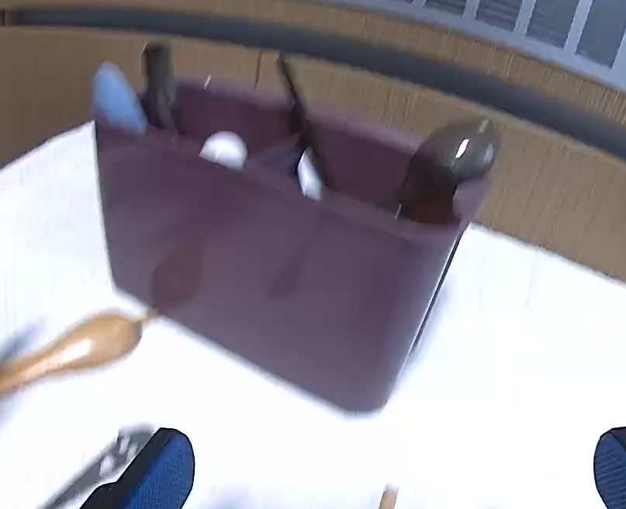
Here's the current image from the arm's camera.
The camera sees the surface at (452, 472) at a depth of 19.4 cm.
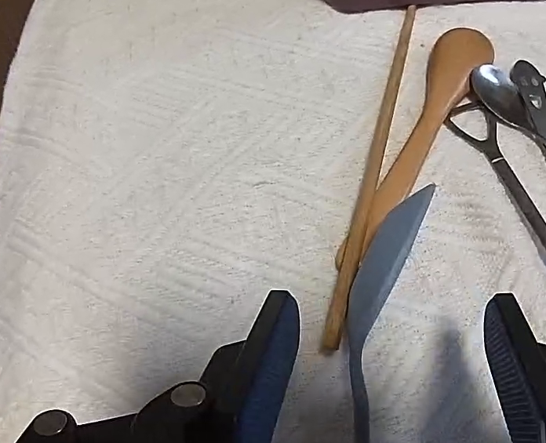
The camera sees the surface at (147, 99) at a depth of 22.3 cm.
